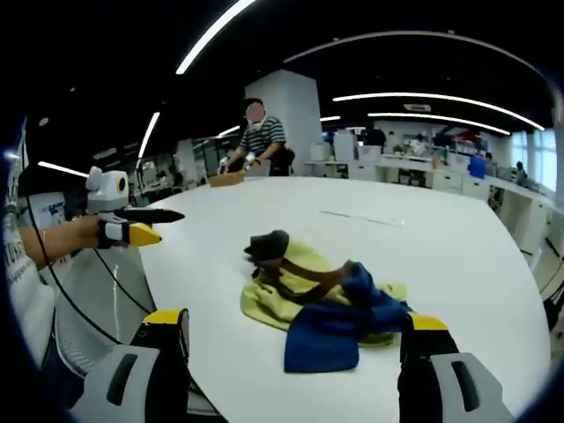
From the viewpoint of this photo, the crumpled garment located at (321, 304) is 9.3 inches away.
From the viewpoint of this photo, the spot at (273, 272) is 11.4 inches away.
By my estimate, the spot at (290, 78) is 96.1 inches from the camera.
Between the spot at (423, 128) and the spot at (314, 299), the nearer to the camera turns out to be the spot at (314, 299).
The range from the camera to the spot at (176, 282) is 13.3 inches.
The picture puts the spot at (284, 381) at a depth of 6.1 inches.
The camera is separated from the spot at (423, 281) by 10.4 inches.
